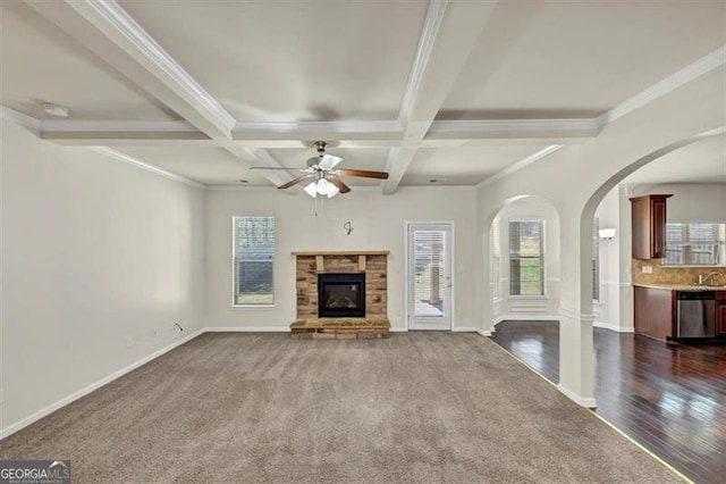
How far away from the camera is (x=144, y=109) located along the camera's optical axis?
9.73ft

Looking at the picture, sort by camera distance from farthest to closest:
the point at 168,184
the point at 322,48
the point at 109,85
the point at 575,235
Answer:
the point at 168,184, the point at 575,235, the point at 109,85, the point at 322,48

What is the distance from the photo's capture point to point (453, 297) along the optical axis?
665 centimetres

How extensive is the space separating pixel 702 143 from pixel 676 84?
2306mm

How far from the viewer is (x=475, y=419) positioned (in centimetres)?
322

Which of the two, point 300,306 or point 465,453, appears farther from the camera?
point 300,306

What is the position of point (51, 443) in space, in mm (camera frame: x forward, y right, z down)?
(2855, -2546, 1646)

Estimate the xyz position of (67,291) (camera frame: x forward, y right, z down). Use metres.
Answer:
(3.61, -3.05, 0.51)

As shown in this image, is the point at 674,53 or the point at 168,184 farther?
the point at 168,184

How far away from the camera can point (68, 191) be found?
12.0 ft

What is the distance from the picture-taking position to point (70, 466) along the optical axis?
257cm

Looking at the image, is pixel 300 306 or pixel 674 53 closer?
pixel 674 53

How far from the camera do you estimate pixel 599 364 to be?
187 inches

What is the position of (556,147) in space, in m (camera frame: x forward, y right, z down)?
(3.90, 2.16, -1.06)

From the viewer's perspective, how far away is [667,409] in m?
3.39

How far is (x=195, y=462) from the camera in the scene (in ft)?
8.51

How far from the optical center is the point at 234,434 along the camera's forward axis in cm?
298

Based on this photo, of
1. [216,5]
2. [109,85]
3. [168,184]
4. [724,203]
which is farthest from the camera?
[724,203]

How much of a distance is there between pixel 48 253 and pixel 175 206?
2.39m

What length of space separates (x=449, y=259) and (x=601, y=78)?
4447 millimetres

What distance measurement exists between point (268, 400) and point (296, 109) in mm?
2896

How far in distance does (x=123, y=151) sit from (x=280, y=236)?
2.97m

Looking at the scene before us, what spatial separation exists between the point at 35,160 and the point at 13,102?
2.00ft
